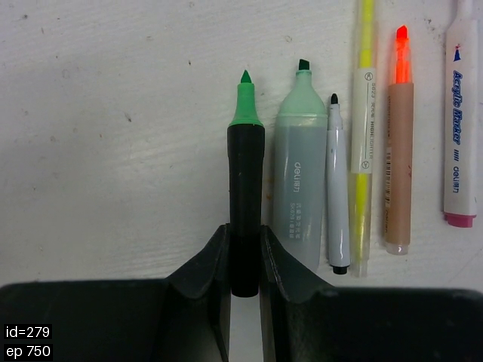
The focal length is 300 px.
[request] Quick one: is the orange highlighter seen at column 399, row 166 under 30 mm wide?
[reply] Yes.
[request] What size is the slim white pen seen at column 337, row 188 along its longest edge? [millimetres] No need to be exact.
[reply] 87 mm.
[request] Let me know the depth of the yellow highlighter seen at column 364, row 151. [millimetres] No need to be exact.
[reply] 139 mm.
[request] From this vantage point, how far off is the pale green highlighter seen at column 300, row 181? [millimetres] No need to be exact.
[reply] 138 mm.
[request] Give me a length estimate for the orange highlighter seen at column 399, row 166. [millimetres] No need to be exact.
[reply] 105 mm.
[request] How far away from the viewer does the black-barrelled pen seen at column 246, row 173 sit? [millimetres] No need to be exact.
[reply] 122 mm.
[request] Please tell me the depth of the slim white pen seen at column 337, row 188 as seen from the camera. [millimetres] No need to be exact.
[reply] 138 mm.
